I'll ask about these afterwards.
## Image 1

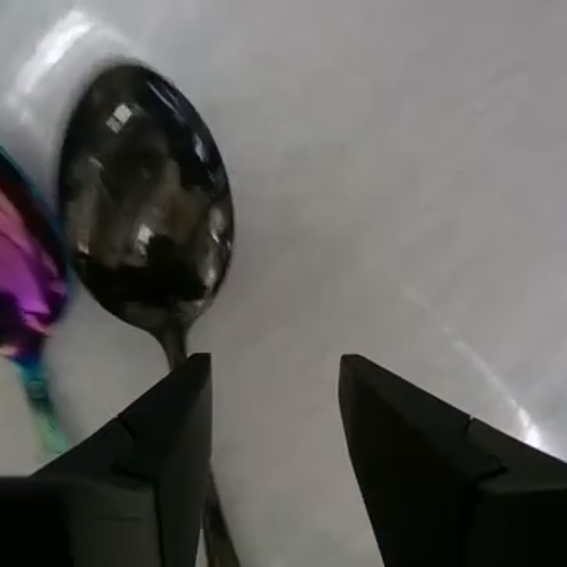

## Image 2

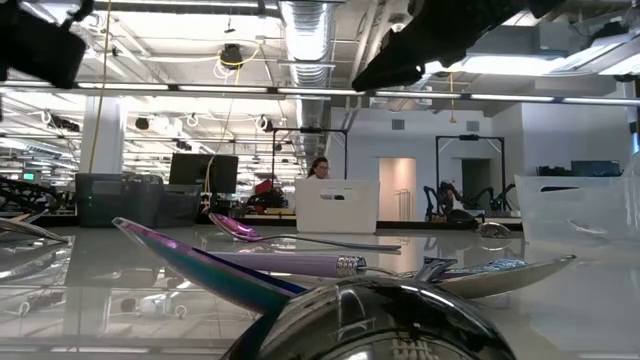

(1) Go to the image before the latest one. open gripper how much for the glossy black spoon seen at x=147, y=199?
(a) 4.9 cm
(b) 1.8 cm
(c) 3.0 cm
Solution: a
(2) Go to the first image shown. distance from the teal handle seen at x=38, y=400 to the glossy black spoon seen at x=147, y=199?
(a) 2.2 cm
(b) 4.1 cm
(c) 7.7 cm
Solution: c
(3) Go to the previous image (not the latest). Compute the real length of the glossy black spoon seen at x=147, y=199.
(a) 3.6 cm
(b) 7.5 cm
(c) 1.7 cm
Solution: b
